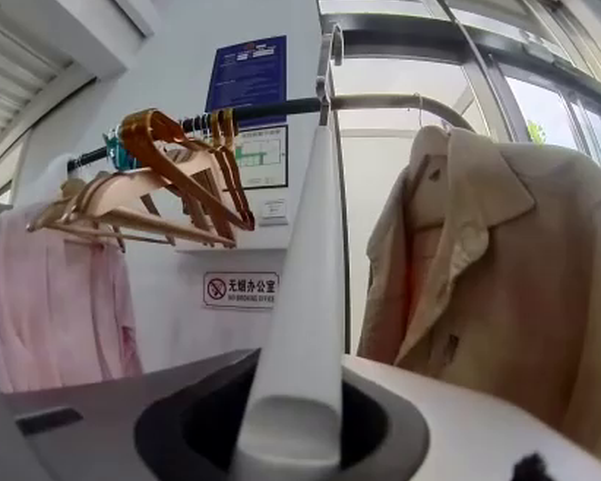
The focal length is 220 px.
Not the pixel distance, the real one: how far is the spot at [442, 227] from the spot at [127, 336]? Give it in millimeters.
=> 825
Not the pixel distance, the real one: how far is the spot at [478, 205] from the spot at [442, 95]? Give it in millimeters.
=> 1440
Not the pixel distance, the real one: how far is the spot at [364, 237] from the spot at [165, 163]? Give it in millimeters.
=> 849
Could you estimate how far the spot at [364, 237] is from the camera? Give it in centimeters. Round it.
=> 92
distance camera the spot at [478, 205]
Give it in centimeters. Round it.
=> 18
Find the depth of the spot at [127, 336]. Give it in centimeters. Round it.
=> 53
